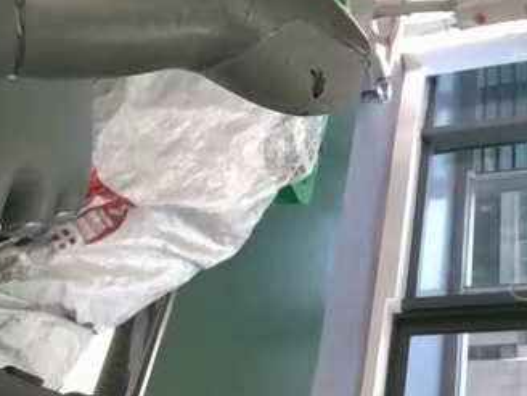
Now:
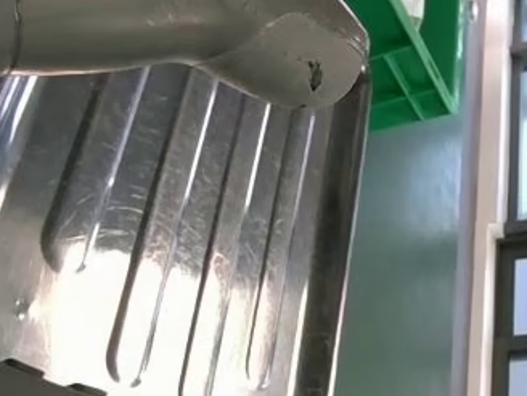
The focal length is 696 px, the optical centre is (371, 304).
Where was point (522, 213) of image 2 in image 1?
[422, 290]
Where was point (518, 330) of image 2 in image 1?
out of view
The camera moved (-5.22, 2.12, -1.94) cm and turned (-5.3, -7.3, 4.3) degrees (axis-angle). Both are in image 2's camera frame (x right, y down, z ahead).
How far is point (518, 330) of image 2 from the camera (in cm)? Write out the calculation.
Same point in image 1: out of view, so can't triangulate
Estimated depth ≈ 323.4 cm
